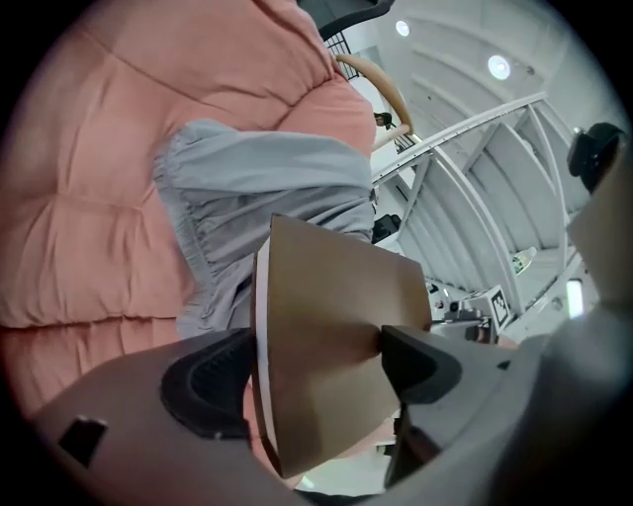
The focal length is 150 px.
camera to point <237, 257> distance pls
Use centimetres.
15.8 cm.

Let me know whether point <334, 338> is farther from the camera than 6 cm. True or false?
True

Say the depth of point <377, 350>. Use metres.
I'd say 0.099 m.

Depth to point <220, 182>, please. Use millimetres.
Depth: 118 mm.

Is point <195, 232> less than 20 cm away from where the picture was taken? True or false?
True

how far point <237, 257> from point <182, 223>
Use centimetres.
Straight line: 7.3 cm.

